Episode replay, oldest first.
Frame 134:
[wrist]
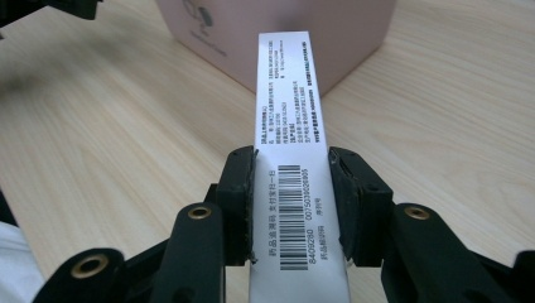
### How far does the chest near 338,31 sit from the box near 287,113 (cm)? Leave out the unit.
13.1

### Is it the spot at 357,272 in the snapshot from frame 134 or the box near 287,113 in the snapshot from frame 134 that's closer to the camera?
box near 287,113 in the snapshot from frame 134

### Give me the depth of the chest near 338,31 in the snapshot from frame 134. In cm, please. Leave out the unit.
20.4

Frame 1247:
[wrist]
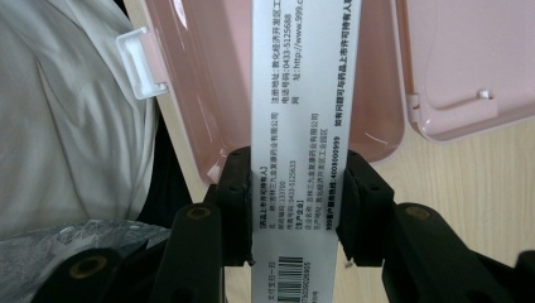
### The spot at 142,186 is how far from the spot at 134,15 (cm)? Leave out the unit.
21.4

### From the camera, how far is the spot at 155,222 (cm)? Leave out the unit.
40.0

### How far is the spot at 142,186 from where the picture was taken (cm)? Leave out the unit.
37.8

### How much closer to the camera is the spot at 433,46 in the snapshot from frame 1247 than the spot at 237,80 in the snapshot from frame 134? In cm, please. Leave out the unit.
5.2

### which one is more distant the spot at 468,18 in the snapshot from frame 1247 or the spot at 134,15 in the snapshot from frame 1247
spot at 134,15 in the snapshot from frame 1247

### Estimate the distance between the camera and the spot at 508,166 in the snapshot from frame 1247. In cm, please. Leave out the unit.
34.8

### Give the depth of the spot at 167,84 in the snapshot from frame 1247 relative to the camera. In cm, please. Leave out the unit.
18.4

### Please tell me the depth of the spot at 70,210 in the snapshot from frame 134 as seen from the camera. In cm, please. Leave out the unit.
21.2

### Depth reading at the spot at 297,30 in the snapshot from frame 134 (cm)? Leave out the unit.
17.1

